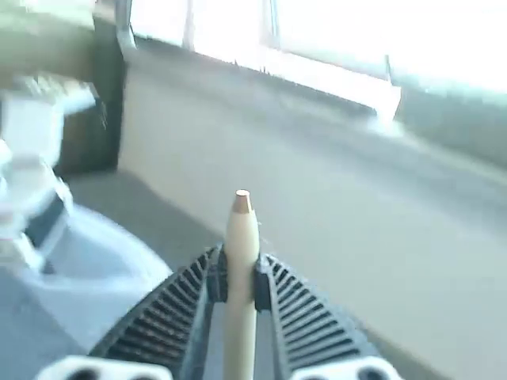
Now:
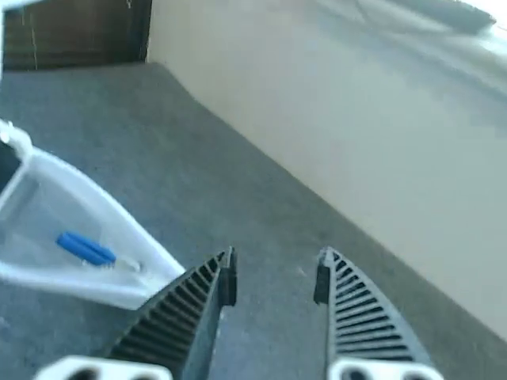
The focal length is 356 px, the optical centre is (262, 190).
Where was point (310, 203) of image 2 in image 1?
hidden
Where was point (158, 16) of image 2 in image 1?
[129, 133]
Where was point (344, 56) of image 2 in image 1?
[280, 146]
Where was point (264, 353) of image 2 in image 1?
out of view
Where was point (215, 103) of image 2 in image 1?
[181, 196]
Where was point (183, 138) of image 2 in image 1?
[154, 225]
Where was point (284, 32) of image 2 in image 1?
[233, 134]
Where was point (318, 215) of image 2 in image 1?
hidden
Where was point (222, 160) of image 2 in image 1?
[190, 240]
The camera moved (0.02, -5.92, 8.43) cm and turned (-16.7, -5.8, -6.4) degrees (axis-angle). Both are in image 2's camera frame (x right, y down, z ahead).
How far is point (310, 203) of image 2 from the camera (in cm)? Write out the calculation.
Same point in image 1: hidden, so can't triangulate
Depth by eye ≈ 50.6 cm
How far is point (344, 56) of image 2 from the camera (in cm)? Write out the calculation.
Same point in image 1: (280, 146)
Lens distortion: small
Corrected for the turn = (280, 146) rotated by (16.7, 5.8, 6.4) degrees = (331, 37)
Shift in y = 37 − 56 = -19 px
Pixels from centre = 37 − 190 = -153 px
Depth = (focal length × move down − pixels from centre × move ahead) / shift = (356 × (-5.92) − (-153) × 8.43) / (-19) = (-2107.52 − (-1289.79)) / (-19) = -817.73 / (-19) = 43.0 cm
